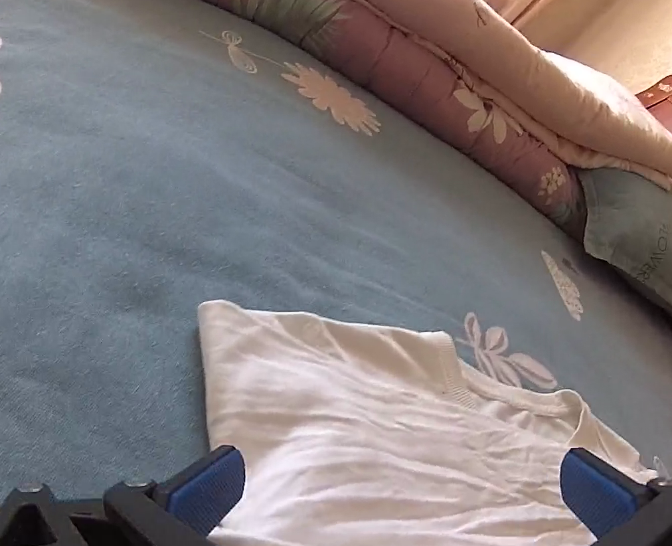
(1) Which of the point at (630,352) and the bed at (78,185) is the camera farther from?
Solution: The point at (630,352) sits farther back.
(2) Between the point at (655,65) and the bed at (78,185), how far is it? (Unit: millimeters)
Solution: They're about 2065 mm apart.
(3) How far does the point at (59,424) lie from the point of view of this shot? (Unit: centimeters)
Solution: Maybe 17.0 cm.
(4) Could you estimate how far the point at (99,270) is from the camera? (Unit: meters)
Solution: Looks like 0.234 m.
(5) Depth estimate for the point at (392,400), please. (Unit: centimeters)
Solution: The point at (392,400) sits about 28.6 cm away.
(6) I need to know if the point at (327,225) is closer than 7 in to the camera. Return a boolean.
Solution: False
